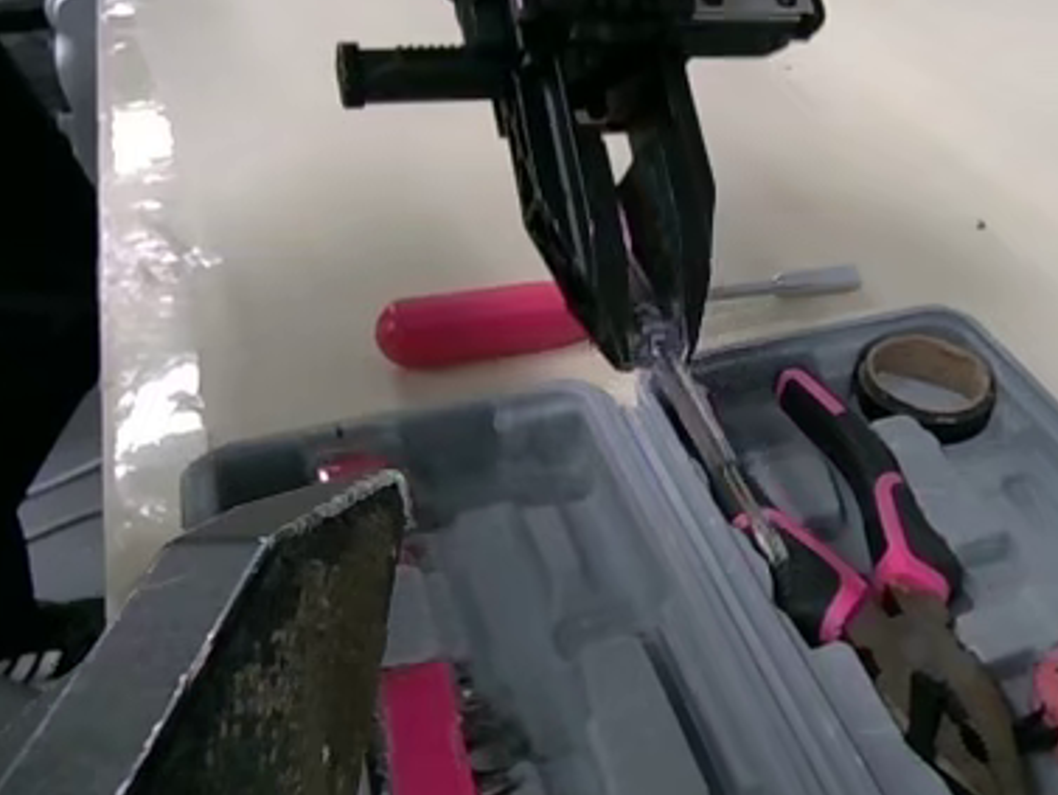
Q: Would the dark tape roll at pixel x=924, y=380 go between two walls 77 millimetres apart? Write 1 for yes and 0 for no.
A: 1
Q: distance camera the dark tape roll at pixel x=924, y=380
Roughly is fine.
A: 34 centimetres
